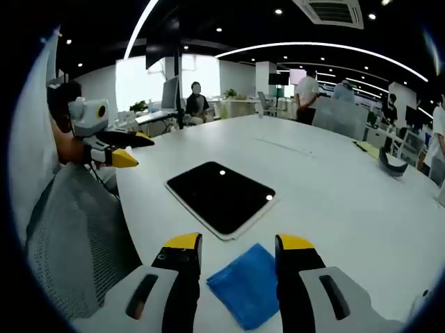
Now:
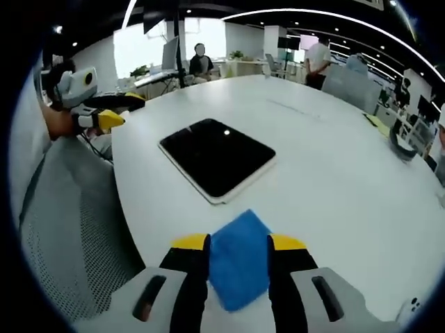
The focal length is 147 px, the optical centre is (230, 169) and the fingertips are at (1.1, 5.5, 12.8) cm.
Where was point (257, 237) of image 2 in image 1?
[265, 266]
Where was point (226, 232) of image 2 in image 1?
[237, 264]
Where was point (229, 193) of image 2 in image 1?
[237, 230]
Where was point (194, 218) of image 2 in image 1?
[206, 253]
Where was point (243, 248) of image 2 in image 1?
[255, 276]
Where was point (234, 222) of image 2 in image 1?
[244, 255]
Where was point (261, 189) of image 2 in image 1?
[265, 225]
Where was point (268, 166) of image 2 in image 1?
[270, 205]
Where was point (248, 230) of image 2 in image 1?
[257, 261]
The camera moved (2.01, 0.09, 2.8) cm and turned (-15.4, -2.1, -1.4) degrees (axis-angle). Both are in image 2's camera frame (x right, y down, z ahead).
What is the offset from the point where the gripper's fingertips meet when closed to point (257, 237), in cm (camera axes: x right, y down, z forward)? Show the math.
Same point in image 1: (265, 266)
Lens distortion: too large to triangulate
Depth by eye ≈ 15.8 cm
Right of the camera ≈ 3.2 cm
Down from the camera ≈ 8.0 cm
Offset = (right, down, depth) - fingertips = (3.2, 8.0, 15.8) - (1.1, 5.5, 12.8) = (2.1, 2.5, 3.0) cm
Between the fingers? no
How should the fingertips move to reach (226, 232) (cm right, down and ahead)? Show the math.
Same point in image 1: (237, 264)
Lens distortion: too large to triangulate
Depth by eye ≈ 16.2 cm
Right of the camera ≈ -0.5 cm
Down from the camera ≈ 7.5 cm
Offset = (right, down, depth) - fingertips = (-0.5, 7.5, 16.2) - (1.1, 5.5, 12.8) = (-1.6, 2.0, 3.4) cm
Between the fingers? no
